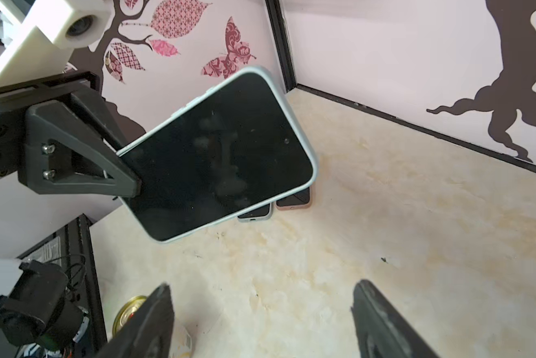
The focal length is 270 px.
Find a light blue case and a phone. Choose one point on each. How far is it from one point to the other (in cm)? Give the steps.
Light blue case: at (250, 69), depth ≈ 14.8 cm
Phone: at (228, 156), depth ≈ 17.1 cm
Difference across the image ≈ 4.7 cm
Depth difference = 17.1 − 14.8 = 2.3 cm
Distance = √(difference across the image² + depth difference²) = √(4.7² + 2.3²) = 5.2 cm
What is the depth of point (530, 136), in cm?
48.9
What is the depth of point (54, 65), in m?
0.20
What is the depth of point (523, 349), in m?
0.31
